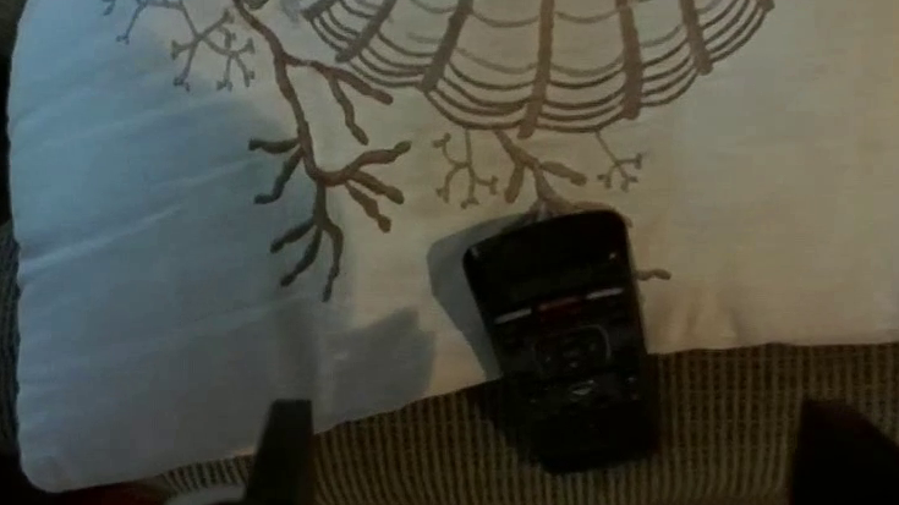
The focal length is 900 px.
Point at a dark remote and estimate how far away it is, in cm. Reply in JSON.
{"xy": [549, 274], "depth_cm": 28.2}
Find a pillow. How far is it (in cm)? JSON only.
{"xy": [354, 72], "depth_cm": 31.5}
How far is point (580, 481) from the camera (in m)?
0.415
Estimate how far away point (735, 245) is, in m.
0.313
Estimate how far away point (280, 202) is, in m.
0.315
